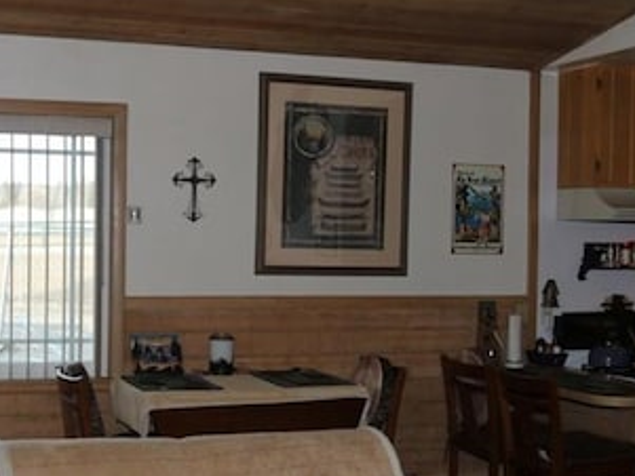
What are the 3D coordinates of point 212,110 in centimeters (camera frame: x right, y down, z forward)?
(-50, -60, 520)

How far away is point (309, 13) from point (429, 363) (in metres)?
1.87

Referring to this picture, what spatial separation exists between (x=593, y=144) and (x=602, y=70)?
0.37 meters

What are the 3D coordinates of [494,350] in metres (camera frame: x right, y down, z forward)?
(0.89, 0.58, 5.76)

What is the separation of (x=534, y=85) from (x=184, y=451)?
10.8 feet

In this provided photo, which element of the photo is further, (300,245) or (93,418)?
(300,245)

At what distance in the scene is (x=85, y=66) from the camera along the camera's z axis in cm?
493

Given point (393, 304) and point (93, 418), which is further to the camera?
point (393, 304)

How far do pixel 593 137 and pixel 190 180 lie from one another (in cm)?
209

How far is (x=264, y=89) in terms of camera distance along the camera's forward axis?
529 cm

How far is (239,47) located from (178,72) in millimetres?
318

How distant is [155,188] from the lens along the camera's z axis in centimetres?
508

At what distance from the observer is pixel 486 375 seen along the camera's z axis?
4.92m

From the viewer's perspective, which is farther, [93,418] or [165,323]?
[165,323]

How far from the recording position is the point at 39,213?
4950 mm

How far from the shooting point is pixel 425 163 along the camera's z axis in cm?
567

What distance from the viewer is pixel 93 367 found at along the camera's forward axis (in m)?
5.08

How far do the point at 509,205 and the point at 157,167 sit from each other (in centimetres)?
189

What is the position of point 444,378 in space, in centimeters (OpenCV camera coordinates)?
(60, 68, 541)

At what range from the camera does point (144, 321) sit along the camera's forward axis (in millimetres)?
5052

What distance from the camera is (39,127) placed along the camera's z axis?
4864 mm
